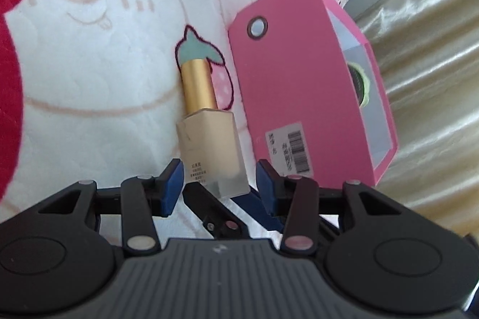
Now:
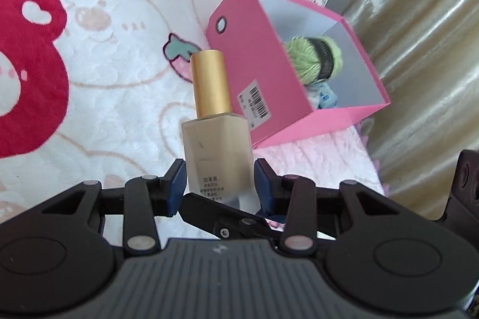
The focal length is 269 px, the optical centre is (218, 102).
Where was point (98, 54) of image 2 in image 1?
[78, 48]
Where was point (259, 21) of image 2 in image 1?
[325, 44]
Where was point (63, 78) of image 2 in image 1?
[14, 92]
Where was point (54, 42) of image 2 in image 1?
[8, 15]
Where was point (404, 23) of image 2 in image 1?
[405, 53]
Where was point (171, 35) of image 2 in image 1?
[188, 28]
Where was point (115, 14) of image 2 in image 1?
out of view
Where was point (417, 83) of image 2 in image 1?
[404, 116]
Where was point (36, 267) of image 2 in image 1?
on the gripper
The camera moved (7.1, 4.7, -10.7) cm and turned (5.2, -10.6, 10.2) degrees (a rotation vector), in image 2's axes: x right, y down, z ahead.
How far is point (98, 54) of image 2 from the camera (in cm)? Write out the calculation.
Same point in image 1: (78, 48)
Lens distortion: too large to triangulate
Estimated depth: about 27.5 cm
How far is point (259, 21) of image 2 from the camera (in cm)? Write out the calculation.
Same point in image 1: (325, 44)
Lens distortion: too large to triangulate
Estimated depth: about 30.3 cm
